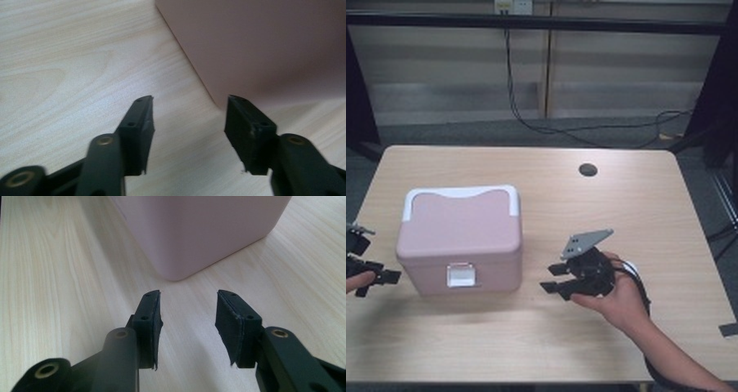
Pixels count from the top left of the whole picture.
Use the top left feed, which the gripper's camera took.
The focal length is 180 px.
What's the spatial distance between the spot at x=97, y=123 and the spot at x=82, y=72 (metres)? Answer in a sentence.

A string stretched from the spot at x=97, y=123 to the spot at x=82, y=72 would measure 0.046 metres.

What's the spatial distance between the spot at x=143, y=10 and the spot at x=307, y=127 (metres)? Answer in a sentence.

A string stretched from the spot at x=143, y=10 to the spot at x=307, y=127 would measure 0.203 metres.

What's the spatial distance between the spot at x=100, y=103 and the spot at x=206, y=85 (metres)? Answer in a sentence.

A string stretched from the spot at x=100, y=103 to the spot at x=206, y=85 would measure 0.096 metres.

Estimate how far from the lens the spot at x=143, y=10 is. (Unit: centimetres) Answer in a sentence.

Along the camera's viewing axis, the spot at x=143, y=10 is 17.3 centimetres out.

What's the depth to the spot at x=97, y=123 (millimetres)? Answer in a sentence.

Looking through the camera, the spot at x=97, y=123 is about 147 millimetres away.

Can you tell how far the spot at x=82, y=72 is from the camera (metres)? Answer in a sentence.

Measured from the camera, the spot at x=82, y=72 is 0.152 metres away.

